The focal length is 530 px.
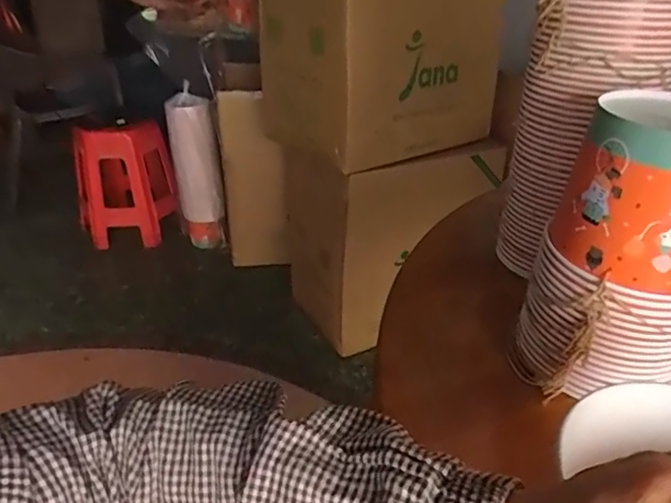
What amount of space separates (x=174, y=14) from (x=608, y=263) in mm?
2399

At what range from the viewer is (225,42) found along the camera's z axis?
2.201 meters

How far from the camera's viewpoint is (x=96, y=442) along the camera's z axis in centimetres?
26.9

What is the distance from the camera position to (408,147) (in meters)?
1.432

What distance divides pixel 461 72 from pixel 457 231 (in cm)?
79.3

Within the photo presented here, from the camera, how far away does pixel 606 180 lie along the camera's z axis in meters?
0.428

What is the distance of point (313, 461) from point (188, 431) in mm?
73

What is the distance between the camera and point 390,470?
0.238 m

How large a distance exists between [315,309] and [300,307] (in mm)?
69

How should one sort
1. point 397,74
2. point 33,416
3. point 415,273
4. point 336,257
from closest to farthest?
point 33,416
point 415,273
point 397,74
point 336,257

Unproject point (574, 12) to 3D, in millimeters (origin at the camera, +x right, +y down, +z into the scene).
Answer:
(252, -252, 546)

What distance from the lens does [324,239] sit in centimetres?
184.1

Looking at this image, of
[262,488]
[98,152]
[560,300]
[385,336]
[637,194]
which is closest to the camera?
[262,488]

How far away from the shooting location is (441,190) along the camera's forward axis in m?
1.589

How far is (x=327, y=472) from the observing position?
0.246 m

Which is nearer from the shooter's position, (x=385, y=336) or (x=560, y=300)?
(x=560, y=300)

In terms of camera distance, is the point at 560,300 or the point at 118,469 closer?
the point at 118,469

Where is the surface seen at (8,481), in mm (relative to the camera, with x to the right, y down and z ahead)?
(-146, 103, 244)

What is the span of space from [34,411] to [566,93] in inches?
22.26

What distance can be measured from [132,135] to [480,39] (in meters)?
1.350

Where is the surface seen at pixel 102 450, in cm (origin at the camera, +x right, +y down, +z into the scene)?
(-11.6, 10.0, 27.2)

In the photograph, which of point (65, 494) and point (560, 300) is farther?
point (560, 300)

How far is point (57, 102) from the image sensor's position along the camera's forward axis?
2546 millimetres
